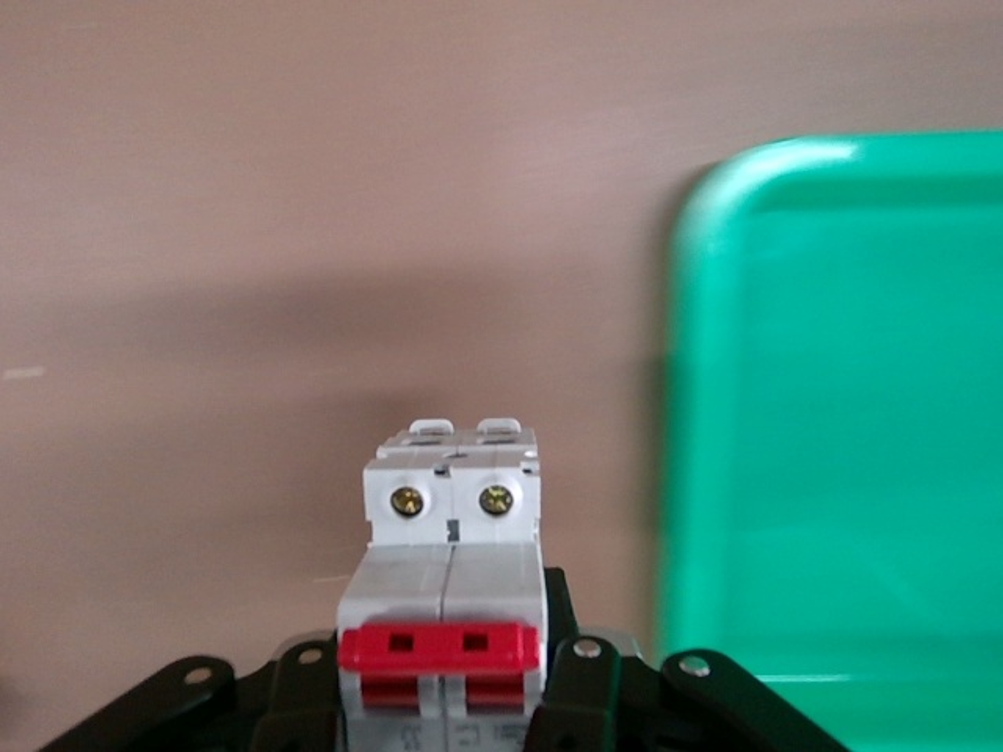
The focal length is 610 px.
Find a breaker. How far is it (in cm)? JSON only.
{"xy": [444, 602], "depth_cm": 10.8}
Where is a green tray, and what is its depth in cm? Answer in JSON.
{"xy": [834, 447], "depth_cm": 25.6}
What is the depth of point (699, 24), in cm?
21.9
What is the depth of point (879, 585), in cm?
27.1
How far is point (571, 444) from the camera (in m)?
0.257
